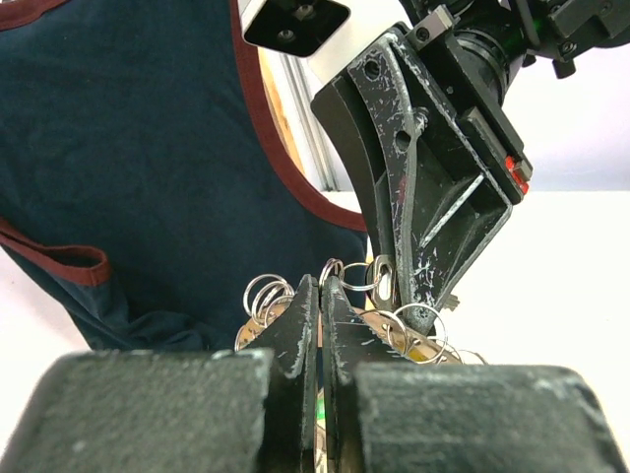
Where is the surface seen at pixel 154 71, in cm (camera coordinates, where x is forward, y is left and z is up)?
(28.3, 12.3, 12.3)

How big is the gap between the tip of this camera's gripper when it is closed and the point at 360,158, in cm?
6.8

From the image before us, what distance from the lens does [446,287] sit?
0.166m

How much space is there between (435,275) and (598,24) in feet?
0.517

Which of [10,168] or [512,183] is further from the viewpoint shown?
[10,168]

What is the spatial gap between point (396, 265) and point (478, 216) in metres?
0.058

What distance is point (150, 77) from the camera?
0.286 meters

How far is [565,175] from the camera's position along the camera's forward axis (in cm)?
68.3

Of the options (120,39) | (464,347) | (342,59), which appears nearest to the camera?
(342,59)

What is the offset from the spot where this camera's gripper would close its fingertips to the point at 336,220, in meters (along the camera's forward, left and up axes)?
(0.207, -0.014, 0.035)

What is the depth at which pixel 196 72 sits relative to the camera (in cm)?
27.9

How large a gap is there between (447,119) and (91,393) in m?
0.168

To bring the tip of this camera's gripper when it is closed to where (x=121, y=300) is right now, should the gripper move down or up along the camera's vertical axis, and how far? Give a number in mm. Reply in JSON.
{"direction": "down", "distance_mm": 41}

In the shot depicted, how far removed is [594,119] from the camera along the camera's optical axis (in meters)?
0.615

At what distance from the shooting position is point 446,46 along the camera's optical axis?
164 millimetres

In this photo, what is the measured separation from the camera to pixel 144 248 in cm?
37.5

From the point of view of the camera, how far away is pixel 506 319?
0.446 m

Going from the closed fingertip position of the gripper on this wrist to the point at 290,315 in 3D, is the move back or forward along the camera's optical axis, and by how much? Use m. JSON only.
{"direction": "back", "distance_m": 0.045}

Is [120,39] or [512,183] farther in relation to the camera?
[120,39]

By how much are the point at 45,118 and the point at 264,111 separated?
0.176m

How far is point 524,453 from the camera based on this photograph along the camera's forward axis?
0.095ft

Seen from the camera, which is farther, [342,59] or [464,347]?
[464,347]

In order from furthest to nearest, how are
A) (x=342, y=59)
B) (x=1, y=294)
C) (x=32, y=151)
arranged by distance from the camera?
1. (x=1, y=294)
2. (x=32, y=151)
3. (x=342, y=59)

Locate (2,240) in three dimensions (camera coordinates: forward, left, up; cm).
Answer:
(34.2, 28.6, -0.3)

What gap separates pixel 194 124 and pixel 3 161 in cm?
16.6

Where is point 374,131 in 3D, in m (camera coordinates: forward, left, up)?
(0.181, -0.026, 0.050)

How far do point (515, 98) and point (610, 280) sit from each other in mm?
360
